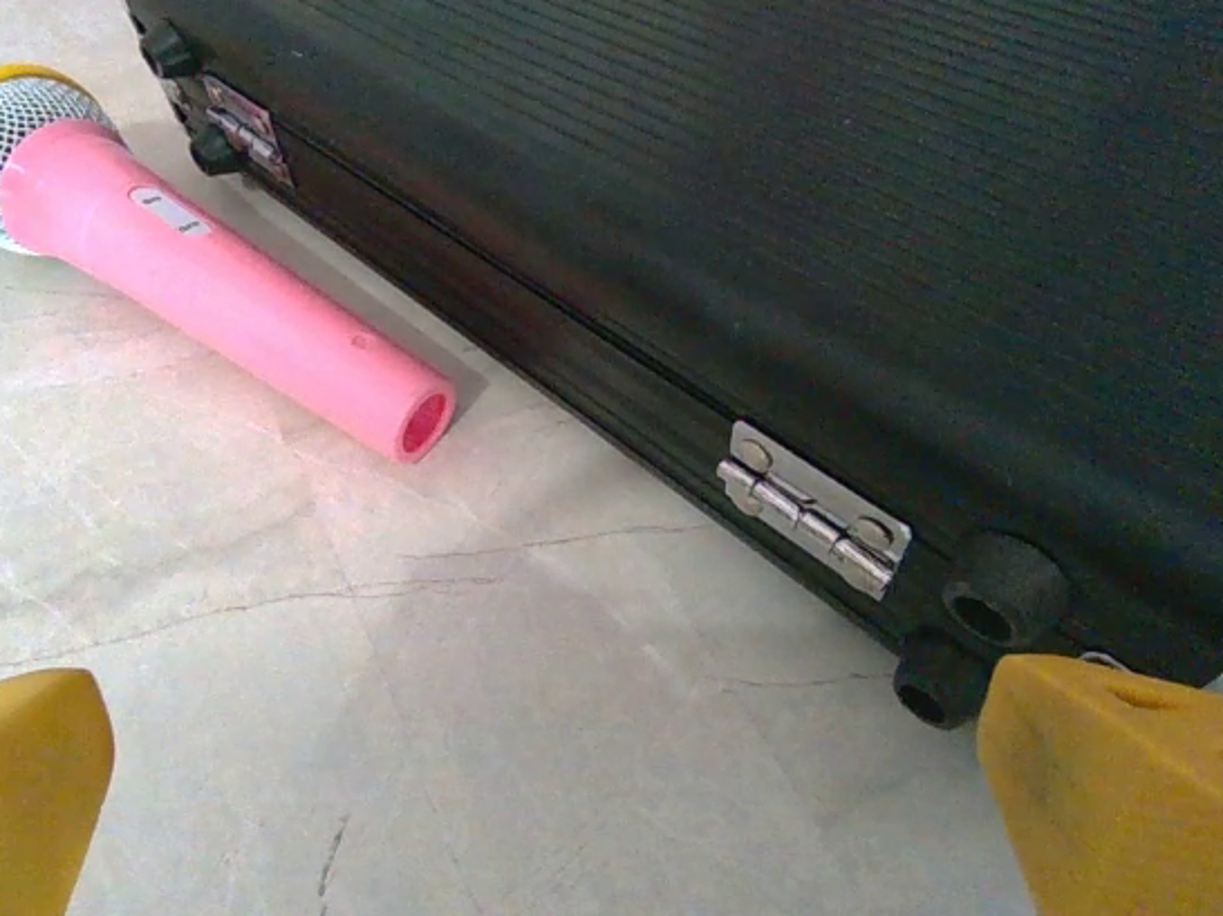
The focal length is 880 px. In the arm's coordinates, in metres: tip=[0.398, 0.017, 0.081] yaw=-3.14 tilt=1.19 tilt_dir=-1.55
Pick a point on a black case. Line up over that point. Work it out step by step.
Black case: pixel (832, 133)
Where the gripper would land: (568, 874)
Error right in the picture ≈ 0.050 m
Error up in the picture ≈ 0.096 m
Picture right, in the arm's axes = (cos(yaw), sin(yaw)) = (cos(-3.14), sin(-3.14)) = (-1.000, -0.002)
Picture up, in the arm's axes = (-sin(yaw), cos(yaw)) = (0.002, -1.000)
Move = error right × picture right + error up × picture up = 0.050 × (-1.000, -0.002) + 0.096 × (0.002, -1.000) = (-0.050, -0.096) m
New position = tip + move = (0.398, 0.017) + (-0.050, -0.096) = (0.348, -0.079) m
Length of the move = √((-0.050)² + (-0.096)²) = 0.108 m
Lined up to begin with (within 0.02 m)? 0.108 ≥ 0.02, so no
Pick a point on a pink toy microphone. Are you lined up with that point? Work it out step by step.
Pink toy microphone: pixel (204, 278)
Where the gripper would land: (568, 874)
Error right in the picture ≈ -0.081 m
Error up in the picture ≈ 0.119 m
Picture right, in the arm's axes = (cos(yaw), sin(yaw)) = (cos(-3.14), sin(-3.14)) = (-1.000, -0.002)
Picture up, in the arm's axes = (-sin(yaw), cos(yaw)) = (0.002, -1.000)
Move = error right × picture right + error up × picture up = -0.081 × (-1.000, -0.002) + 0.119 × (0.002, -1.000) = (0.081, -0.119) m
New position = tip + move = (0.398, 0.017) + (0.081, -0.119) = (0.479, -0.102) m
Length of the move = √(0.081² + (-0.119)²) = 0.144 m
Lined up (within 0.02 m)? 0.144 ≥ 0.02, so no
